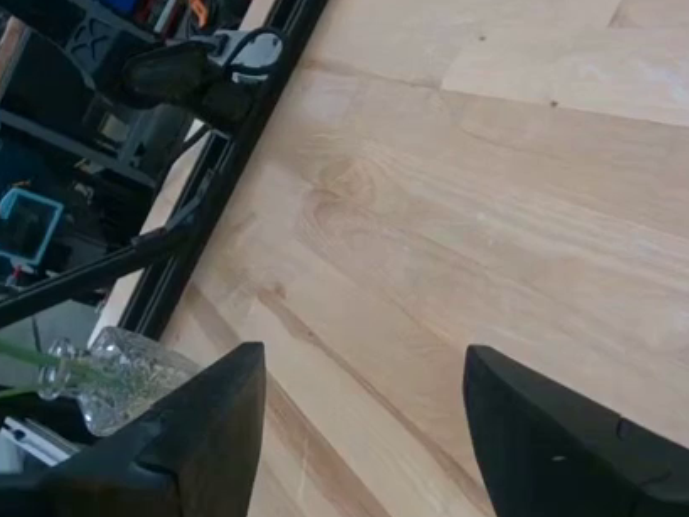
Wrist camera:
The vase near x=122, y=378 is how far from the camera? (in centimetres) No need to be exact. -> Around 40 centimetres
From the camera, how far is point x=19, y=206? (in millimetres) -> Around 2260 millimetres
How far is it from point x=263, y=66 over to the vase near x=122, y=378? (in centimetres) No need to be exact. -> Around 32 centimetres
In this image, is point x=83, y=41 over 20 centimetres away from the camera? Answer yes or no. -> Yes
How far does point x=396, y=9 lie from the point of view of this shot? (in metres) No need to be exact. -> Around 0.44 metres
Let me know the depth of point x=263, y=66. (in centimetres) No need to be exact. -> Around 53 centimetres
